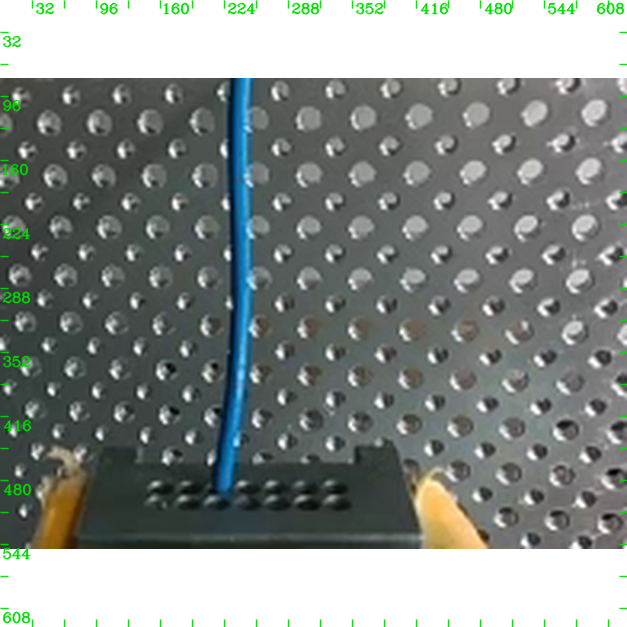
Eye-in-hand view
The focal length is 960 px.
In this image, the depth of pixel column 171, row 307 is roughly 38.8 cm.
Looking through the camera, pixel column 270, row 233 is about 37.5 cm away.
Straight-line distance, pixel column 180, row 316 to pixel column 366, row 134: 10.2 cm.
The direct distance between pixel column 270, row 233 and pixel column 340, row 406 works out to 7.7 cm.
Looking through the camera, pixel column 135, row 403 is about 40.2 cm away.
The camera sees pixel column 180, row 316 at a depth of 38.8 cm.
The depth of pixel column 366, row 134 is 36.1 cm.
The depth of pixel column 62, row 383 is 40.3 cm.
